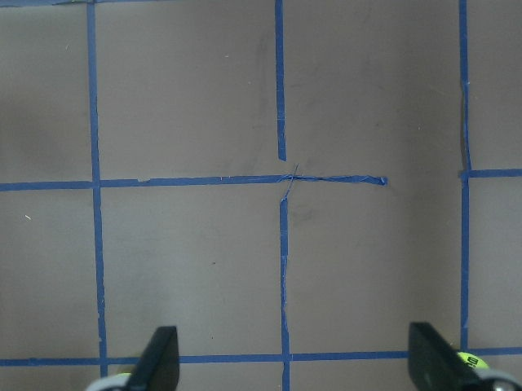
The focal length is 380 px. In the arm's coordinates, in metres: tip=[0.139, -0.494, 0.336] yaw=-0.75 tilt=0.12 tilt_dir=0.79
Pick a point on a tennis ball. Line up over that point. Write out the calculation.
Tennis ball: pixel (479, 364)
Going straight down, the gripper lands at: (273, 246)
Offset right in the image ≈ 0.258 m
Offset up in the image ≈ -0.156 m
Image right, in the arm's axes = (cos(yaw), sin(yaw)) = (cos(-0.75), sin(-0.75)) = (0.732, -0.682)
Image up, in the arm's axes = (-sin(yaw), cos(yaw)) = (0.682, 0.732)
Move = offset right × image right + offset up × image up = 0.258 × (0.732, -0.682) + (-0.156) × (0.682, 0.732) = (0.082, -0.290) m
Target = tip + move = (0.139, -0.494) + (0.082, -0.290) = (0.221, -0.784) m
Length of the move = √(0.082² + (-0.290)²) = 0.301 m
Lined up before moving (within 0.02 m)? 0.301 ≥ 0.02, so no
